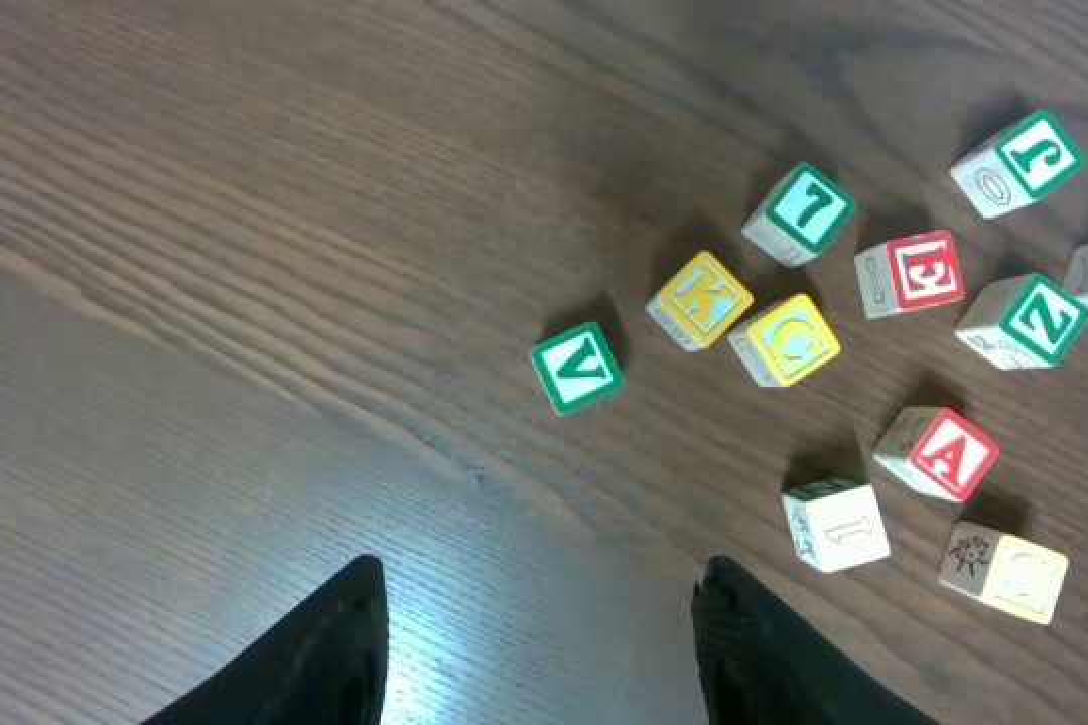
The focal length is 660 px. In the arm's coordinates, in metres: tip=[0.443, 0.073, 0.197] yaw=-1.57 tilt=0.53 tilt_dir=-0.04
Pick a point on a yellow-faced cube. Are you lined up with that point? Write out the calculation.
Yellow-faced cube: pixel (700, 303)
Going straight down, the gripper lands at: (522, 472)
Error right in the picture ≈ 0.073 m
Error up in the picture ≈ 0.073 m
Picture right, in the arm's axes = (cos(yaw), sin(yaw)) = (cos(-1.57), sin(-1.57)) = (0.001, -1.000)
Picture up, in the arm's axes = (-sin(yaw), cos(yaw)) = (1.000, 0.001)
Move = error right × picture right + error up × picture up = 0.073 × (0.001, -1.000) + 0.073 × (1.000, 0.001) = (0.073, -0.073) m
Target = tip + move = (0.443, 0.073) + (0.073, -0.073) = (0.516, 0.000) m
Distance to move = √(0.073² + (-0.073)²) = 0.103 m
Lined up (within 0.02 m)? 0.103 ≥ 0.02, so no
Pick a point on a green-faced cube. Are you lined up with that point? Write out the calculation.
Green-faced cube: pixel (1022, 323)
Going straight down, the gripper lands at: (522, 472)
Error right in the picture ≈ 0.209 m
Error up in the picture ≈ 0.066 m
Picture right, in the arm's axes = (cos(yaw), sin(yaw)) = (cos(-1.57), sin(-1.57)) = (0.001, -1.000)
Picture up, in the arm's axes = (-sin(yaw), cos(yaw)) = (1.000, 0.001)
Move = error right × picture right + error up × picture up = 0.209 × (0.001, -1.000) + 0.066 × (1.000, 0.001) = (0.066, -0.209) m
Target = tip + move = (0.443, 0.073) + (0.066, -0.209) = (0.509, -0.136) m
Distance to move = √(0.066² + (-0.209)²) = 0.219 m
Lined up (within 0.02 m)? 0.219 ≥ 0.02, so no
